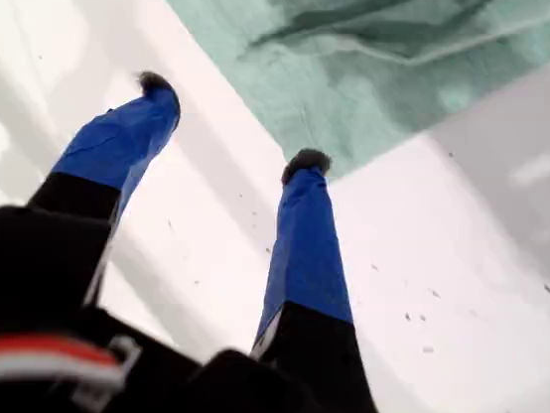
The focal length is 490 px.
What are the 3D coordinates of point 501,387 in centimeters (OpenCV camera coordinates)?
(12.8, 10.3, 27.4)

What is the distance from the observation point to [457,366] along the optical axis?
28.6cm

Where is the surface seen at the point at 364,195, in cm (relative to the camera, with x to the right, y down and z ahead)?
(5.0, -0.6, 26.9)

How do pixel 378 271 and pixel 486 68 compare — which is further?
pixel 378 271

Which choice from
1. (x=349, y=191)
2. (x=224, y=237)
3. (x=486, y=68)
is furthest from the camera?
(x=224, y=237)

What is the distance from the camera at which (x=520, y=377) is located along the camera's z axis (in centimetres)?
26.6

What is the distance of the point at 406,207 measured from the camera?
25.8 centimetres

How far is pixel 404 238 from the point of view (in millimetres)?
267

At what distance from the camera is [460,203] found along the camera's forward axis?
0.788 ft

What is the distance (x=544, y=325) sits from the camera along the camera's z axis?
246mm

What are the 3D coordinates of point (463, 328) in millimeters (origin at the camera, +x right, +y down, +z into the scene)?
(106, 69, 274)

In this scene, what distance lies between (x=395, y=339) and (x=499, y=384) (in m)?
0.062

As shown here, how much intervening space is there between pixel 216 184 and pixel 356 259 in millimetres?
109

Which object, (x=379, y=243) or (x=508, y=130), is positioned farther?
(x=379, y=243)

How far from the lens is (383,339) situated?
0.307 metres

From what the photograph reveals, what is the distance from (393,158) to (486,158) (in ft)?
0.147

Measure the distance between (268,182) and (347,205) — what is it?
5.6 cm

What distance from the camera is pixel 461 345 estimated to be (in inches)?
11.00

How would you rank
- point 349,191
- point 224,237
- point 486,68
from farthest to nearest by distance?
1. point 224,237
2. point 349,191
3. point 486,68

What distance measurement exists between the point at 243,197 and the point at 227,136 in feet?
0.142

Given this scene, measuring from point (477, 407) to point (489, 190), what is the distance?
14.4 cm

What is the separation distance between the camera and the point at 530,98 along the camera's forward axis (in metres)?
0.200
